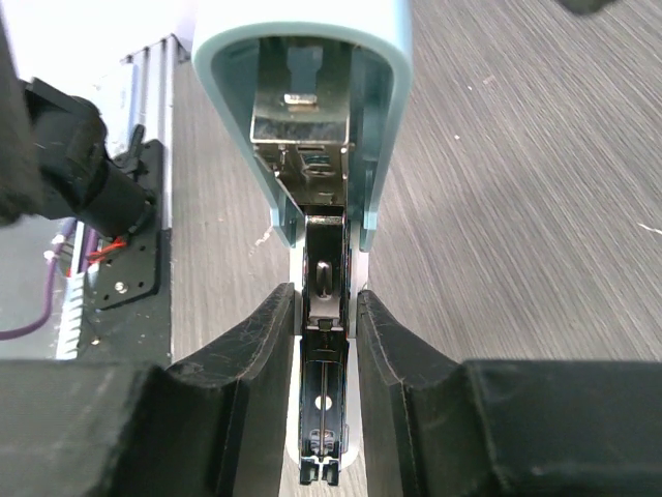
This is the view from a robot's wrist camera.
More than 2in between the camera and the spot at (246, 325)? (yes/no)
Yes
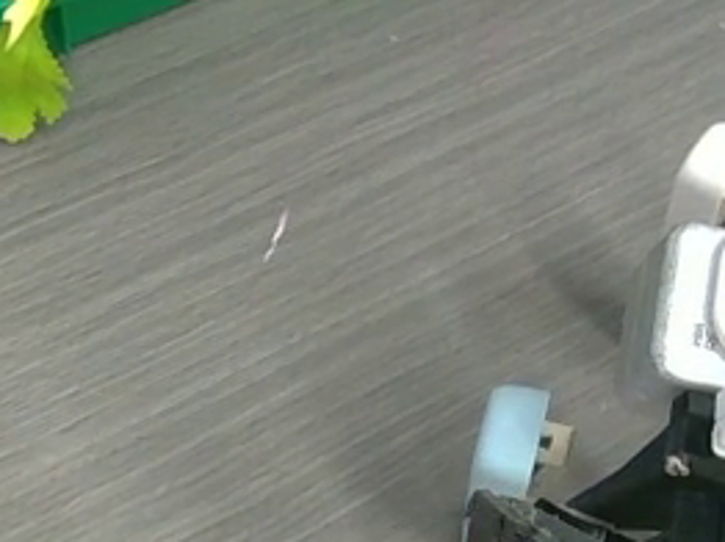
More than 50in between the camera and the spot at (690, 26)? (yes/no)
No
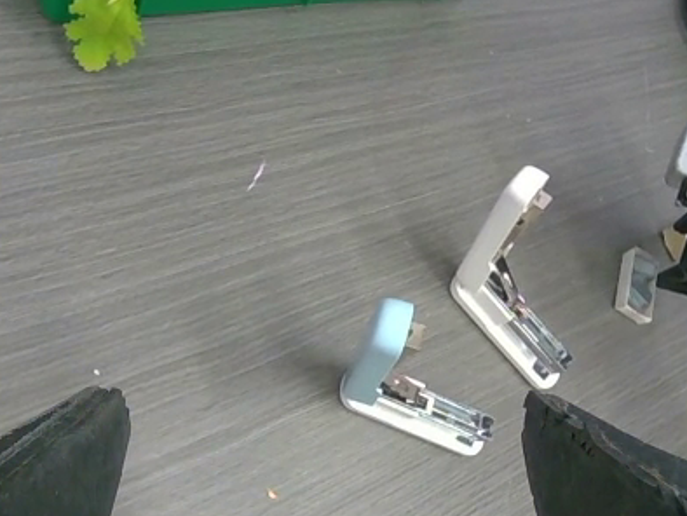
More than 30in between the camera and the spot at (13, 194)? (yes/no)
No
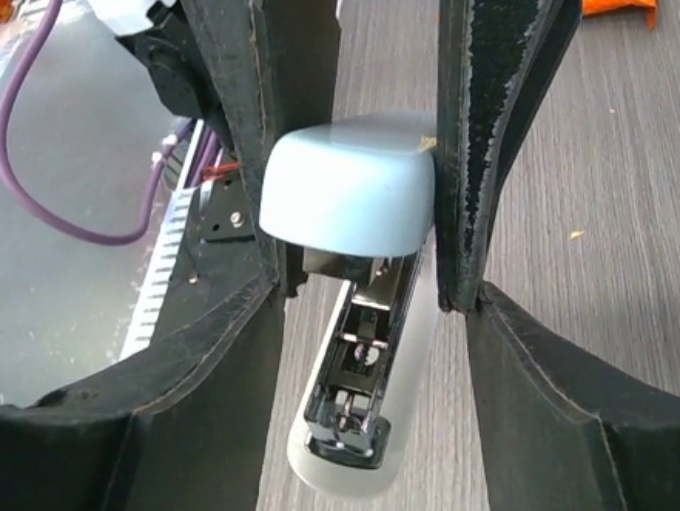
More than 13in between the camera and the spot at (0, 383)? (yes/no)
Yes
